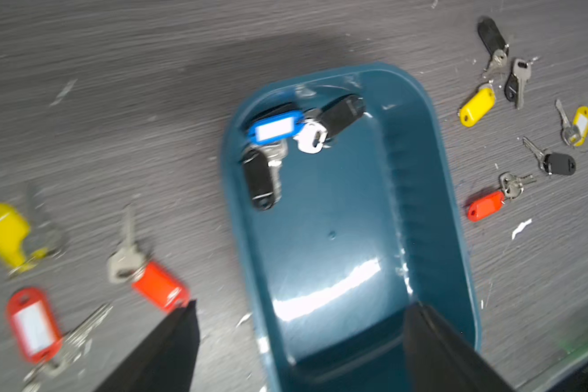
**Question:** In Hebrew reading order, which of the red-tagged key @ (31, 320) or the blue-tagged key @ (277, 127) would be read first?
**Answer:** the blue-tagged key

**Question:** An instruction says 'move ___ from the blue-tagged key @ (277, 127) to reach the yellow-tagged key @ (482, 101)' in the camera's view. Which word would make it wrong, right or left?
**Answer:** left

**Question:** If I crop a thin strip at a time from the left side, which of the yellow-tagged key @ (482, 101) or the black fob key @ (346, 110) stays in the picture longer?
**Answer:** the yellow-tagged key

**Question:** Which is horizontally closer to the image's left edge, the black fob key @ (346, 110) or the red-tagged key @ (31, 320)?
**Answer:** the red-tagged key

